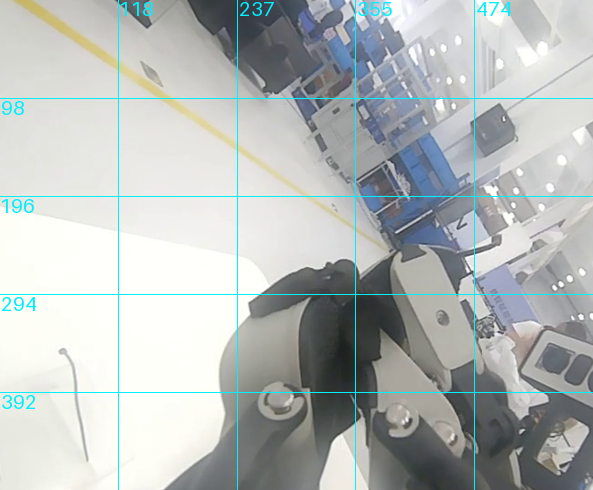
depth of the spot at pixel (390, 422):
0.08 meters
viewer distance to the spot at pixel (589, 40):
4.64 meters
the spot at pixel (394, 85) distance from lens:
5.75 meters
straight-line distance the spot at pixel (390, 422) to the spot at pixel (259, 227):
2.79 meters
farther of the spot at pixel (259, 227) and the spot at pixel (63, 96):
the spot at pixel (259, 227)
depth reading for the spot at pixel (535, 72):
5.13 meters
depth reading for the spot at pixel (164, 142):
2.41 meters
